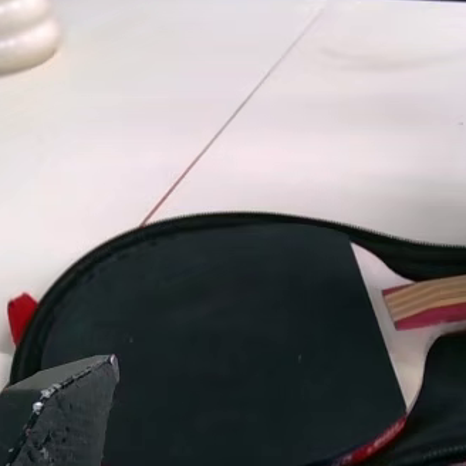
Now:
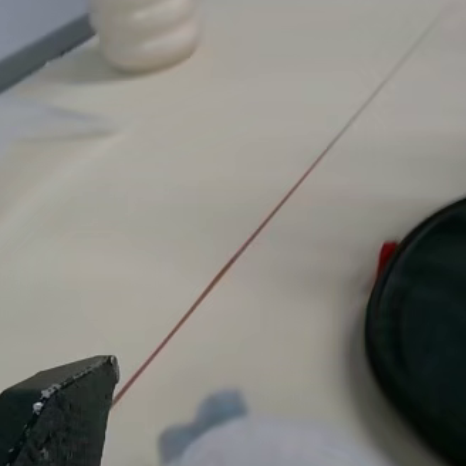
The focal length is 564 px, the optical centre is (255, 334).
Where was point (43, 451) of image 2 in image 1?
on the gripper
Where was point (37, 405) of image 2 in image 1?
on the gripper
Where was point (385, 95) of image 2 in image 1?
[251, 111]
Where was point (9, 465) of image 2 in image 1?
on the gripper
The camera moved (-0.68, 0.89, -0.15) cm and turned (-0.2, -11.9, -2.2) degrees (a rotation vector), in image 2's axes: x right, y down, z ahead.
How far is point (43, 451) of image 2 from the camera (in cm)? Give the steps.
In image 1: it moves with the camera, so can't triangulate
Depth ≈ 7.1 cm
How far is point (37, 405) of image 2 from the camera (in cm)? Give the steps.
In image 1: it moves with the camera, so can't triangulate
Depth ≈ 7.2 cm
